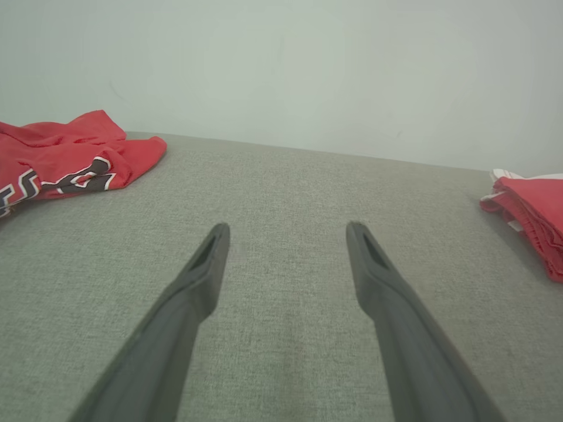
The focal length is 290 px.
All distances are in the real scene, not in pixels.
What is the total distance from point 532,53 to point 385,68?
0.274 metres

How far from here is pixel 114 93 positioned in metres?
0.557

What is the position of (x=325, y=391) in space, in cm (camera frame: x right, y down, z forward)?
(2.5, 10.2, 15.5)

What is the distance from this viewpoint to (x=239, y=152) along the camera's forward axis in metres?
0.394

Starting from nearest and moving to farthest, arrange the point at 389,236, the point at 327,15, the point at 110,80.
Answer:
the point at 389,236 → the point at 327,15 → the point at 110,80

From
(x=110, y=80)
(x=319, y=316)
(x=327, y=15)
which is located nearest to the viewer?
(x=319, y=316)

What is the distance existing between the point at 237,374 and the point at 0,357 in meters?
0.136

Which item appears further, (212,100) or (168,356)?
(212,100)

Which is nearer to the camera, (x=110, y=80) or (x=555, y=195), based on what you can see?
(x=555, y=195)

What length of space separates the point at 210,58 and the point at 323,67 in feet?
0.680

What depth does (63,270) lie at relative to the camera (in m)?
0.200

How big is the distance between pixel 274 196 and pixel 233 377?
0.582 ft

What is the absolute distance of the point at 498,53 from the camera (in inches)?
20.15

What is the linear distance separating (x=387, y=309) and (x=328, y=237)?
0.575 ft

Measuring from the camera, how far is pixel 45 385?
14.4 centimetres

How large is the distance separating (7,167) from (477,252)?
418 mm

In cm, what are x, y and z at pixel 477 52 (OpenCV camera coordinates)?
(35.7, -29.1, 51.2)

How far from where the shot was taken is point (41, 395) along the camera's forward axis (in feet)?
0.460

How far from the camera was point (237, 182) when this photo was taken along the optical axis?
0.314m

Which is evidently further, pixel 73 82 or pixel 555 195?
pixel 73 82

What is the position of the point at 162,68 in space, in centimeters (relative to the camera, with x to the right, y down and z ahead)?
(-22.1, -26.4, 53.4)

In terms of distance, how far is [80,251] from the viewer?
21.5 cm

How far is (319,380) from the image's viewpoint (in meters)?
0.158
